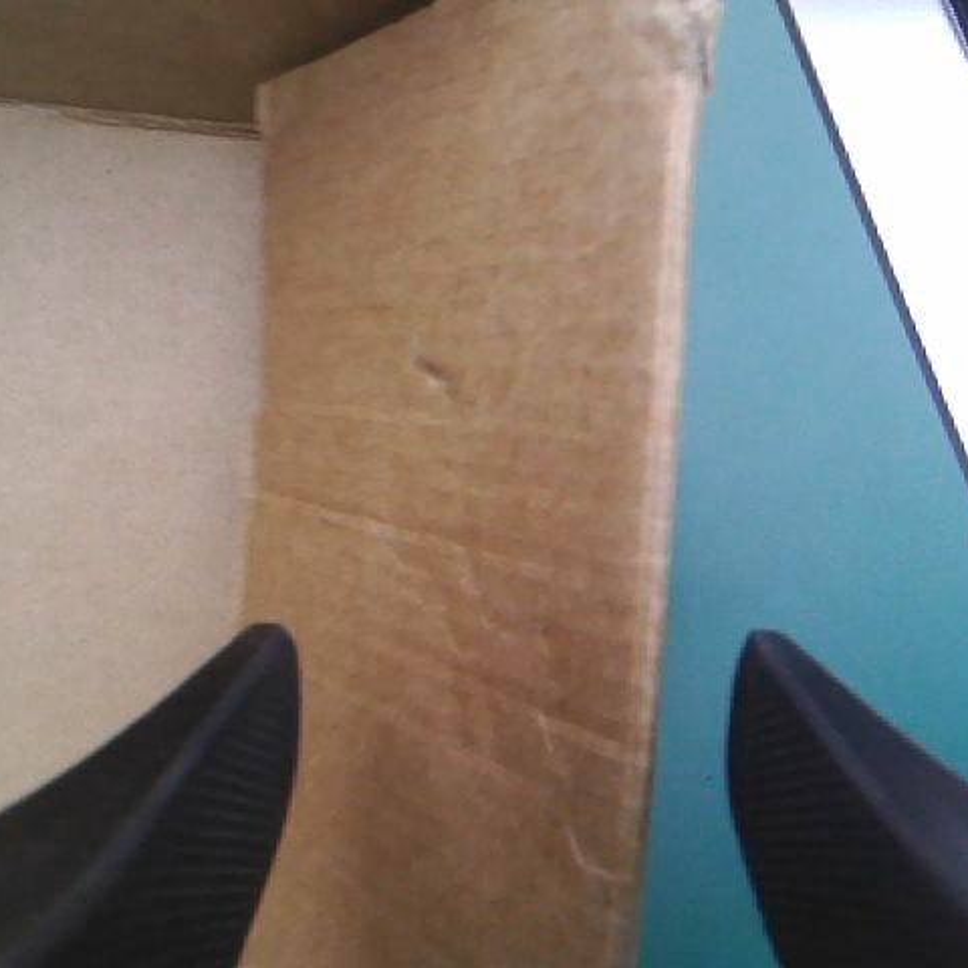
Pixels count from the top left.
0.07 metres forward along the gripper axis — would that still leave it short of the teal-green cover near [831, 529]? yep
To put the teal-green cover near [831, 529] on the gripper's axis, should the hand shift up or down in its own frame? down
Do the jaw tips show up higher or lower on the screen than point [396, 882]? higher
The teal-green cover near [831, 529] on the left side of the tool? nope
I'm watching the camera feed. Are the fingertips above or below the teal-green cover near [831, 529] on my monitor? below
